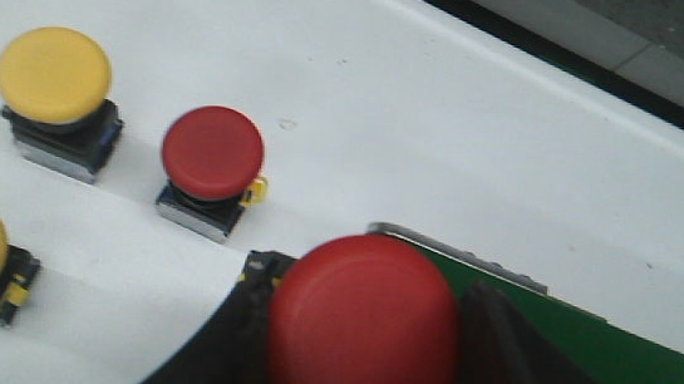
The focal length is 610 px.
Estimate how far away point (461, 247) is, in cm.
33.8
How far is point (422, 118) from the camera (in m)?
0.36
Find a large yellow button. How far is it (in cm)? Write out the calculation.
Location: (53, 69)
Opposite edges: (53, 26), (53, 123)
Size in pixels = 123 - 26 = 97 px
Real size ≈ 3.7 cm
Depth = focal length * real size / size in pixels = 610 * 3.7 / 97 = 23.3 cm
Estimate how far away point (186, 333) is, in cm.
28.1
